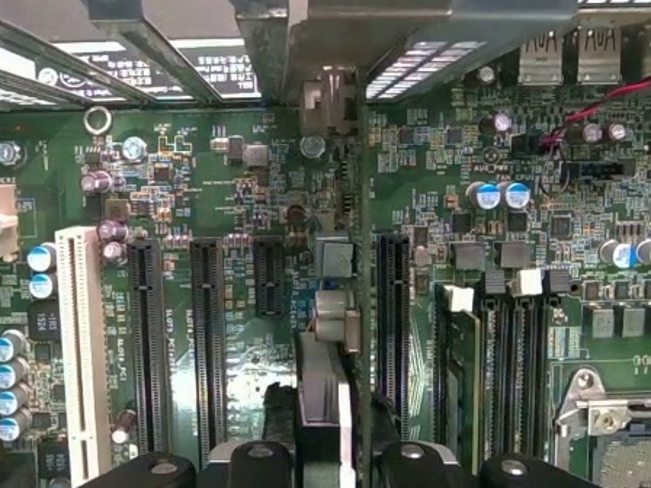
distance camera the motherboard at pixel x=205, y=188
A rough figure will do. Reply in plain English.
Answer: 19 centimetres.
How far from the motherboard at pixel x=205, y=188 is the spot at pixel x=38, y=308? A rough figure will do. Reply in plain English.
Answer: It comes to 7 centimetres.
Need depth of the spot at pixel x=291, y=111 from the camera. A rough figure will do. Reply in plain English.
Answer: 18 centimetres, roughly.
